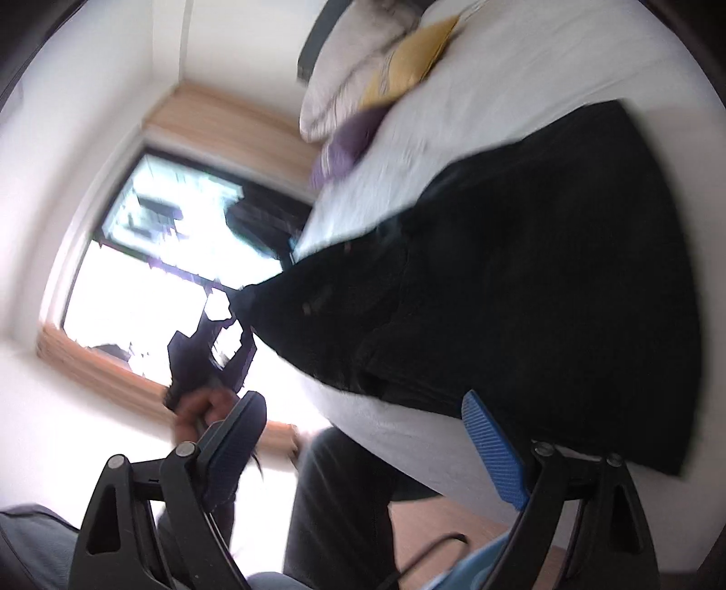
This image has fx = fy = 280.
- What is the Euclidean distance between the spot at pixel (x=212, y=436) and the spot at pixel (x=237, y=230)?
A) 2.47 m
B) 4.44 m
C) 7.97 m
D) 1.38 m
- A)
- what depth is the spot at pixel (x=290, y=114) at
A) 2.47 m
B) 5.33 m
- A)
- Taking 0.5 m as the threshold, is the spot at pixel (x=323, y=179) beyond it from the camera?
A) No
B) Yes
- B)
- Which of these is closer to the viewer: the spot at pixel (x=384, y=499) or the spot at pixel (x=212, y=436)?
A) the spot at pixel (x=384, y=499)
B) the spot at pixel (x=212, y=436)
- B)
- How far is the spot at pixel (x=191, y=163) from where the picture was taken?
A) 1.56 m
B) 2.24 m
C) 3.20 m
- B)
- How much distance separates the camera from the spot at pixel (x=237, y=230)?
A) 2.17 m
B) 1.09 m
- A)
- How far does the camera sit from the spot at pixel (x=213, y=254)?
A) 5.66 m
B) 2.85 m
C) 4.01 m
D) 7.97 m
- B)
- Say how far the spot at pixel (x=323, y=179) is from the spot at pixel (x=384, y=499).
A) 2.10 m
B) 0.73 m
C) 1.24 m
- C)
